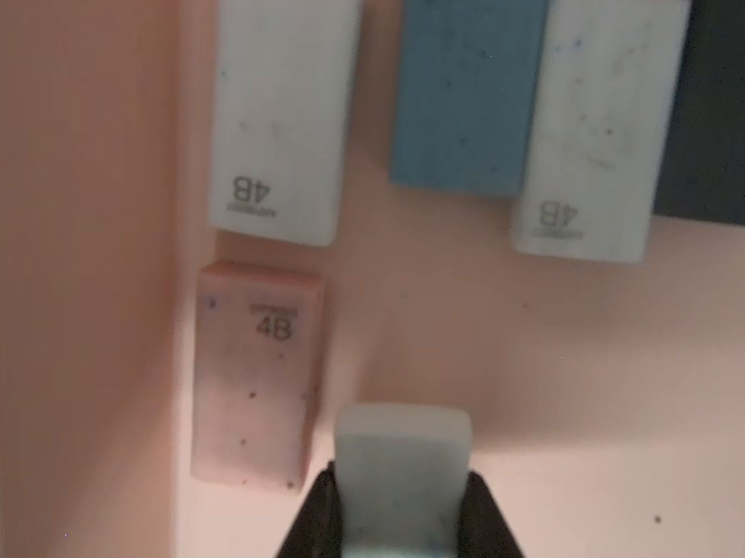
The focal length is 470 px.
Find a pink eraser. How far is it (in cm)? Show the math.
Location: (258, 376)
Opposite edges: (242, 485), (267, 267)
Size in the image = √((267 - 242)² + (485 - 267)²) = 219 px
True size ≈ 4.7 cm
Depth = focal length × true size / size in the image = 470 × 4.7 / 219 = 10.1 cm
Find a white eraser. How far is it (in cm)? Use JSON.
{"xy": [403, 520], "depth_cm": 8.5}
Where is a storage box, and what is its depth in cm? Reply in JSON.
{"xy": [665, 387], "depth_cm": 10.8}
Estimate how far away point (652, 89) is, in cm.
8.6
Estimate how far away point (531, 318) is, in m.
0.105
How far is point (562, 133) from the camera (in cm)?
8.9
